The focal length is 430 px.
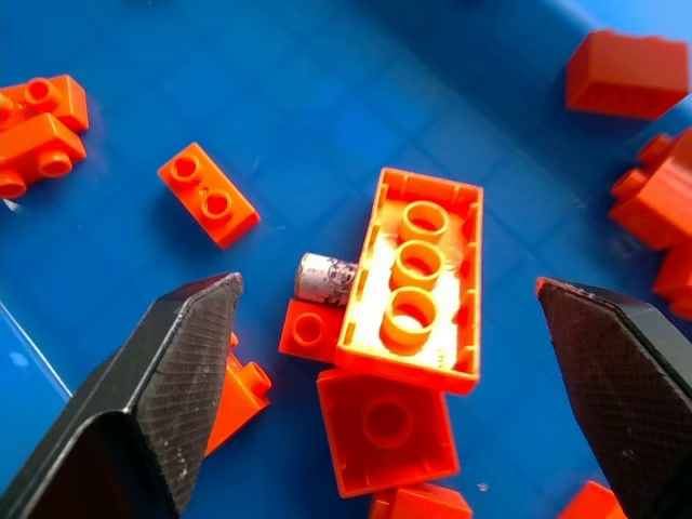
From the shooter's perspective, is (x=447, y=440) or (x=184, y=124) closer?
(x=447, y=440)

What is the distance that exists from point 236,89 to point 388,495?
142mm

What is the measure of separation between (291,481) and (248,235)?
0.08 meters

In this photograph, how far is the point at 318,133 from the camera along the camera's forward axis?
0.502ft

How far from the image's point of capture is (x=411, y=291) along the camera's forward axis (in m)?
0.11

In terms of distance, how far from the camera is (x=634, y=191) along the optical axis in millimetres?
137

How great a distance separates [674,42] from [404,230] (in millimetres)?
114

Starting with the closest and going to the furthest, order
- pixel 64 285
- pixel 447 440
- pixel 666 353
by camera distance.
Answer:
pixel 666 353 → pixel 447 440 → pixel 64 285

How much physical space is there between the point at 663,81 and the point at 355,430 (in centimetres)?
14.8

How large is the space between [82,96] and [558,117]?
0.17 meters

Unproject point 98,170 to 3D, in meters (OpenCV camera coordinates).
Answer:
(-0.084, -0.031, 0.147)

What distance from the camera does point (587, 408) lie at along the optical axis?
0.08 meters

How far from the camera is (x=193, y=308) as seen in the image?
75 mm

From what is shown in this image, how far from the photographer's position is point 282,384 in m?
0.13

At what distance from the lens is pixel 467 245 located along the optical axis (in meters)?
0.12

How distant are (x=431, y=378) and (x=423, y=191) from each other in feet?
0.20

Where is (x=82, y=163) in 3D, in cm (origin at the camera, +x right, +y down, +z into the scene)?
(-9.0, -3.3, 14.8)

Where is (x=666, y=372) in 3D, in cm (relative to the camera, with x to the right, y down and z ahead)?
(4.8, 1.7, 6.1)

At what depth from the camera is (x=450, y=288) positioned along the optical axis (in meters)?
0.12

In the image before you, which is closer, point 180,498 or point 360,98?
point 180,498

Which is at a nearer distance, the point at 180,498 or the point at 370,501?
the point at 180,498

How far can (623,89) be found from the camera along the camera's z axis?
141mm

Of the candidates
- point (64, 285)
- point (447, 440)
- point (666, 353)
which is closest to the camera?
point (666, 353)
